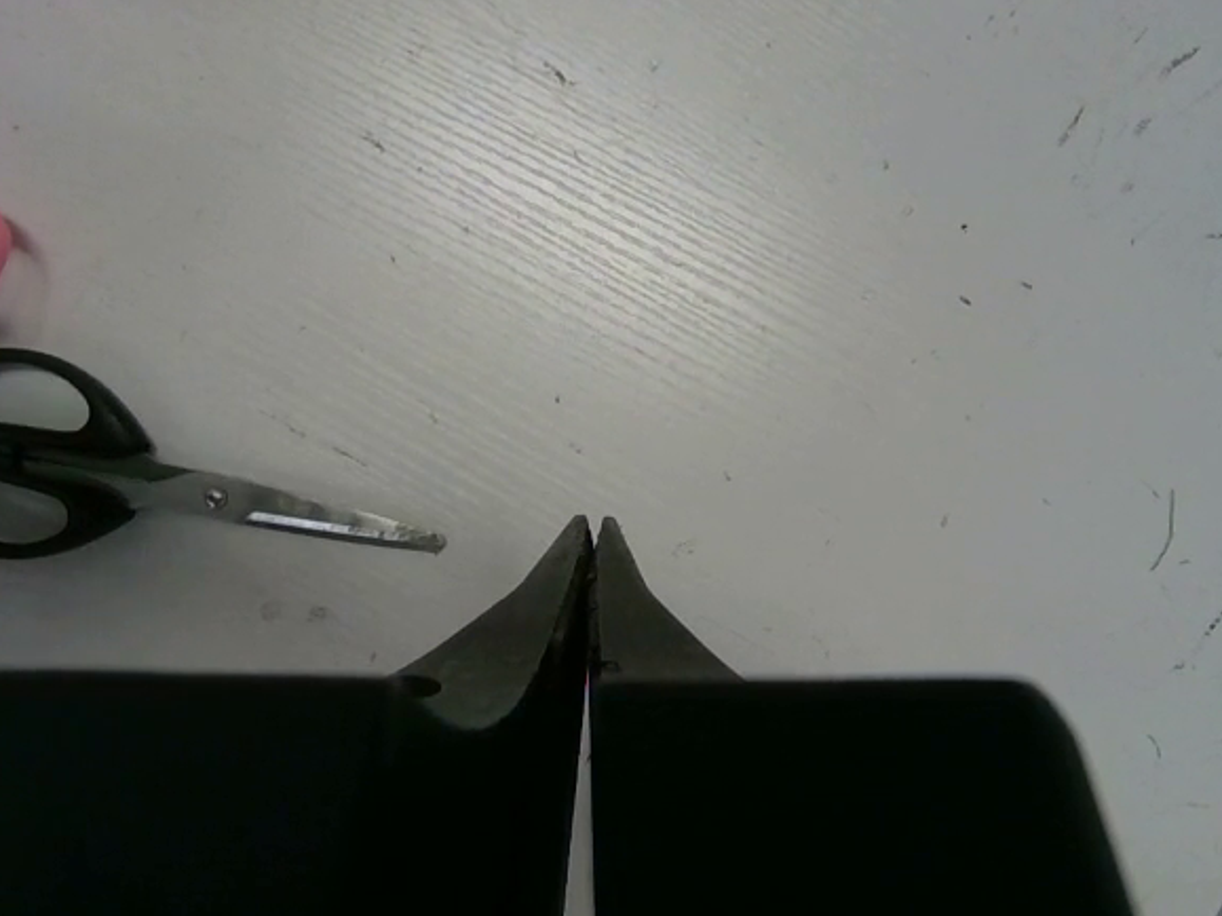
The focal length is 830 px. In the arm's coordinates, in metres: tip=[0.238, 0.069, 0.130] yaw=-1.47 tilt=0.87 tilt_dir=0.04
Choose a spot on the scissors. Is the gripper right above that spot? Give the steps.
Scissors: pixel (100, 471)
Going straight down, the gripper lands at: (583, 487)
Error right in the picture ≈ -0.150 m
Error up in the picture ≈ 0.005 m
Picture right, in the arm's axes = (cos(yaw), sin(yaw)) = (cos(-1.47), sin(-1.47)) = (0.101, -0.995)
Picture up, in the arm's axes = (-sin(yaw), cos(yaw)) = (0.995, 0.101)
Move = error right * picture right + error up * picture up = -0.150 * (0.101, -0.995) + 0.005 * (0.995, 0.101) = (-0.010, 0.150) m
New position = tip + move = (0.238, 0.069) + (-0.010, 0.150) = (0.228, 0.219) m
Distance to move = sqrt((-0.010)^2 + 0.150^2) = 0.150 m
Lined up (within 0.02 m)? 0.150 >= 0.02, so no
